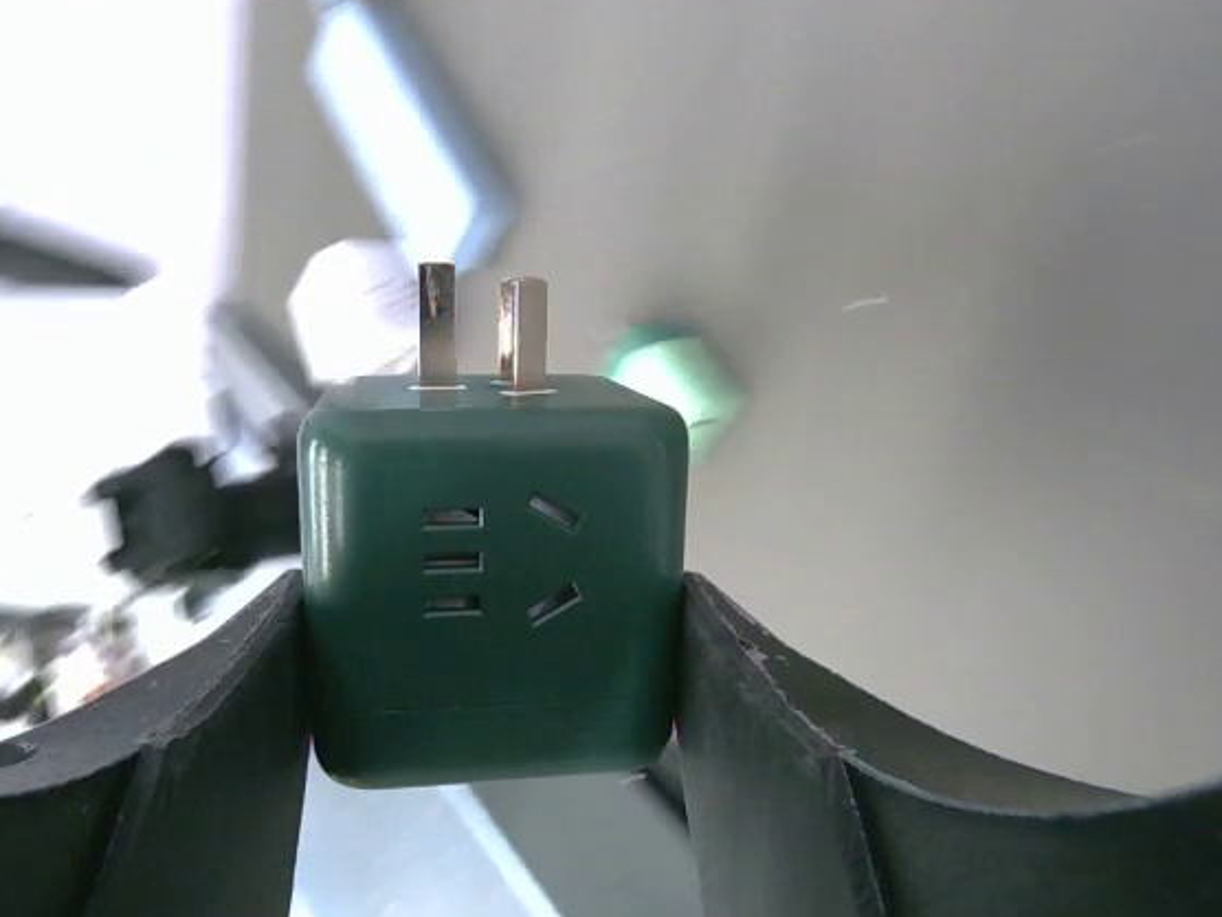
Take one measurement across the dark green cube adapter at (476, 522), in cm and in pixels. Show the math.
True size ≈ 5.3 cm
Edges: (304, 528), (682, 517)
Size in the image = √((682 − 304)² + (528 − 517)²) = 378 px
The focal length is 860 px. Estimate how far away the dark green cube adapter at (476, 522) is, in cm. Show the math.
Depth = focal length × true size ÷ size in the image = 860 × 5.3 ÷ 378 = 12.1 cm
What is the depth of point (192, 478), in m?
0.55
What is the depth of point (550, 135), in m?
0.38
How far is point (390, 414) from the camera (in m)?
0.12
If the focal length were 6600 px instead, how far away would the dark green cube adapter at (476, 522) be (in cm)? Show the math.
Depth = focal length × true size ÷ size in the image = 6600 × 5.3 ÷ 378 = 92.5 cm
